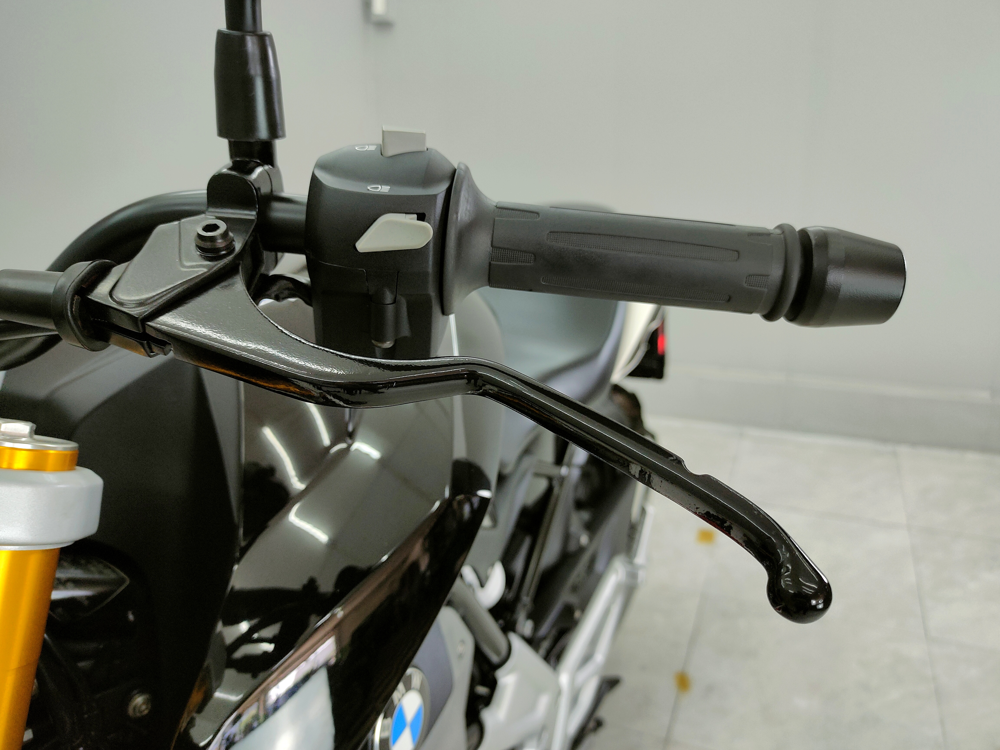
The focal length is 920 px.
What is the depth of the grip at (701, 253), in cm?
34.2
